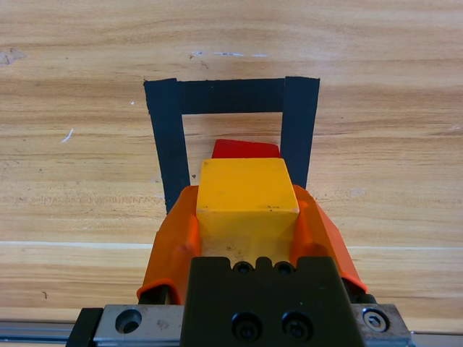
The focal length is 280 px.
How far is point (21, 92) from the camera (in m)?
0.174
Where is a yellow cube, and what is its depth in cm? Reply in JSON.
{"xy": [247, 207], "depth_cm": 11.8}
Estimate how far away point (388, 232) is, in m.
0.216
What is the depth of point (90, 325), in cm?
7.6
